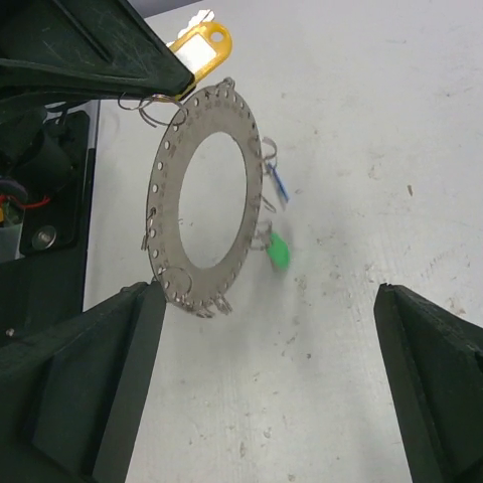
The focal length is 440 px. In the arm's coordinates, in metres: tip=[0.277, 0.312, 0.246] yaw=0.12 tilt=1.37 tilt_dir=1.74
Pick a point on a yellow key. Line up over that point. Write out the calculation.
Yellow key: at (199, 48)
Spot straight below the gripper: (334, 399)
Error right in the picture: about -0.033 m
Error up in the picture: about 0.122 m
Picture right, in the arm's axes = (cos(yaw), sin(yaw)) = (cos(0.12), sin(0.12)) = (0.993, 0.120)
Picture up, in the arm's axes = (-sin(yaw), cos(yaw)) = (-0.120, 0.993)
Move = error right * picture right + error up * picture up = -0.033 * (0.993, 0.120) + 0.122 * (-0.120, 0.993) = (-0.047, 0.117) m
Goal = tip + move = (0.277, 0.312) + (-0.047, 0.117) = (0.230, 0.429) m
Distance to move = sqrt((-0.047)^2 + 0.117^2) = 0.126 m
Lined up to begin with (within 0.02 m)? 0.126 >= 0.02, so no
